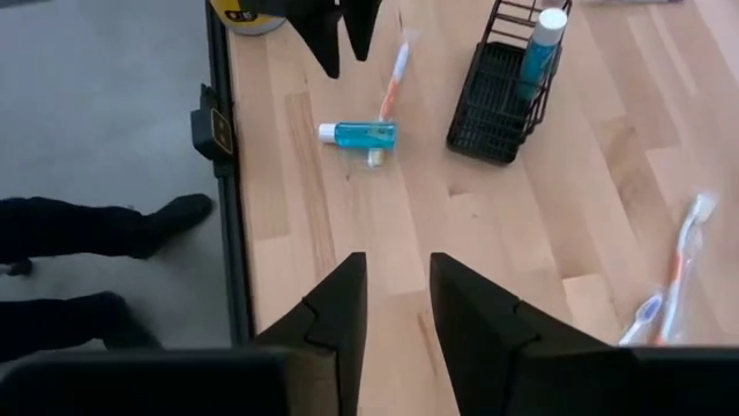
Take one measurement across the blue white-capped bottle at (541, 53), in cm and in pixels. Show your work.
True size: about 2.6 cm
Opposite edges: (526, 48), (553, 58)
Size in the image = sqrt((553 - 526)^2 + (58 - 48)^2) = 29 px
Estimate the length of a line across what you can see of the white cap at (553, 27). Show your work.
True size: about 2.3 cm
Opposite edges: (537, 22), (563, 31)
Size in the image = sqrt((563 - 537)^2 + (31 - 22)^2) = 28 px
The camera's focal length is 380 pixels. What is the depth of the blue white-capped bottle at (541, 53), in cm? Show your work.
Depth = focal length * true size / size in the image = 380 * 2.6 / 29 = 34.1 cm
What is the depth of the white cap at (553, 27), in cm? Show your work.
Depth = focal length * true size / size in the image = 380 * 2.3 / 28 = 31.2 cm
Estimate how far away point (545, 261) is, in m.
0.41
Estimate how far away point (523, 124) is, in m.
0.42
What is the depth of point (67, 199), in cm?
136.8
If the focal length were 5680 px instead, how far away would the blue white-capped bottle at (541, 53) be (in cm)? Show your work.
Depth = focal length * true size / size in the image = 5680 * 2.6 / 29 = 509.2 cm
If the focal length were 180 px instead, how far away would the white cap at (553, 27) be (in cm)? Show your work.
Depth = focal length * true size / size in the image = 180 * 2.3 / 28 = 14.8 cm
